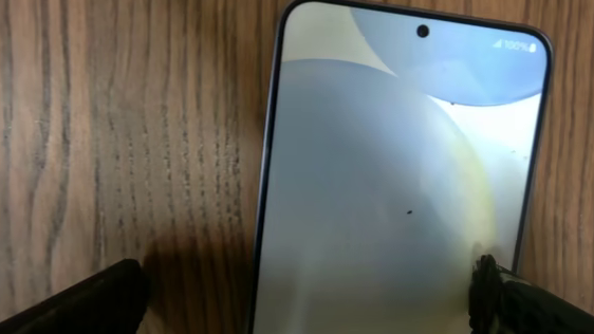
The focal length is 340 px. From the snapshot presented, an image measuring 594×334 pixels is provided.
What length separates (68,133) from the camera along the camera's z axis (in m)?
0.102

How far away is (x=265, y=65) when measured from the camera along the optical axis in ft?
0.330

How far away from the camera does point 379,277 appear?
0.106 metres

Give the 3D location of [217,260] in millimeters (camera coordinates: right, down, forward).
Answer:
(-24, 28, 106)

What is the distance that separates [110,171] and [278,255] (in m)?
0.055

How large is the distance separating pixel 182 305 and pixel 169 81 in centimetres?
6.7

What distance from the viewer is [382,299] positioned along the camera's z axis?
0.107 m

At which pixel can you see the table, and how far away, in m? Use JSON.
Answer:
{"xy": [79, 127], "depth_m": 0.101}

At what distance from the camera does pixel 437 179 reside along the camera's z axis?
4.00 inches

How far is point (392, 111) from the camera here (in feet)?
0.327

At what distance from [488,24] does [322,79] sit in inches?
2.05

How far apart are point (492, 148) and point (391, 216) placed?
0.036 metres

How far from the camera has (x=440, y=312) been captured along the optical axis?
0.107 metres

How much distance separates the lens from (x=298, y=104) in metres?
0.102

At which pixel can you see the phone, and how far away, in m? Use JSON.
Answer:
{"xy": [397, 180], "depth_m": 0.102}

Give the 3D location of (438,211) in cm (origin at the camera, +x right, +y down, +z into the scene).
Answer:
(4.3, 1.4, 10.3)
